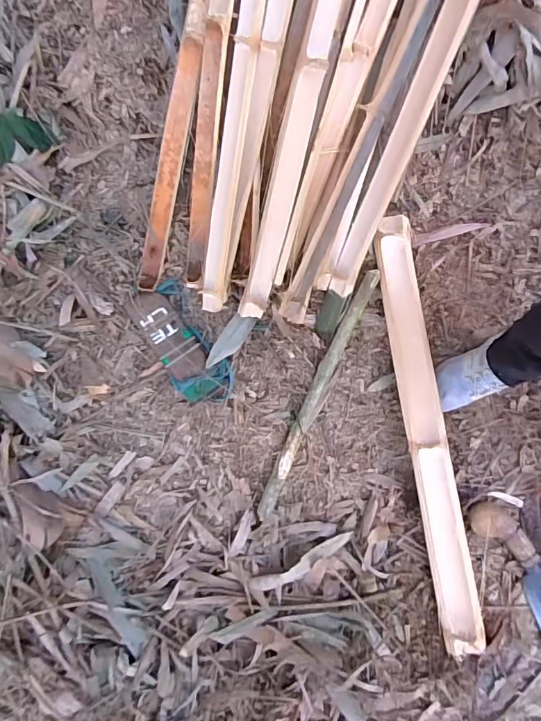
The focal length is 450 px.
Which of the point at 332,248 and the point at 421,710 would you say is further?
the point at 421,710

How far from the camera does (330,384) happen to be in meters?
0.97

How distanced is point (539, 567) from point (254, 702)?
630 mm

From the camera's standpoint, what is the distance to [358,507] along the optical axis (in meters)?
1.00

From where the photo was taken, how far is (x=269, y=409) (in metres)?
0.97

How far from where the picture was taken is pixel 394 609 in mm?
971

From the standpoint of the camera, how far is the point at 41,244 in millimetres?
915

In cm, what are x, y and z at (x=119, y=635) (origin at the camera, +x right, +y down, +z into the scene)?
(-30.2, 54.8, 99.6)

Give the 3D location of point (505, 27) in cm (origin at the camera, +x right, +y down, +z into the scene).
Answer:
(40.6, -57.5, 69.9)

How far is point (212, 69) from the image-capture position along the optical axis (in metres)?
0.72

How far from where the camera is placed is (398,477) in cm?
98.4

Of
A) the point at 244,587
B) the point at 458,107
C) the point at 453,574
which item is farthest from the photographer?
the point at 244,587

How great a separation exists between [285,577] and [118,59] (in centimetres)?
108.1

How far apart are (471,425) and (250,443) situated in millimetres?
476

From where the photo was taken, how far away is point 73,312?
933 mm

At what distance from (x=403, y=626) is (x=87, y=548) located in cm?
67.3

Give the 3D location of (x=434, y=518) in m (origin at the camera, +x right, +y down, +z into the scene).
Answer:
(0.315, 0.296, 0.887)

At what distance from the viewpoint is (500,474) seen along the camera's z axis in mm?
961

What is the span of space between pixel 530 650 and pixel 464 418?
45.4 centimetres

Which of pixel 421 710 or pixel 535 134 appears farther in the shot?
pixel 421 710

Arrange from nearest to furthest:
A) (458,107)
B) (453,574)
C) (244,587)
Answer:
1. (458,107)
2. (453,574)
3. (244,587)

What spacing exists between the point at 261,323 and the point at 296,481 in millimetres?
351

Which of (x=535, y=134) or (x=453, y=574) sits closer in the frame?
(x=535, y=134)
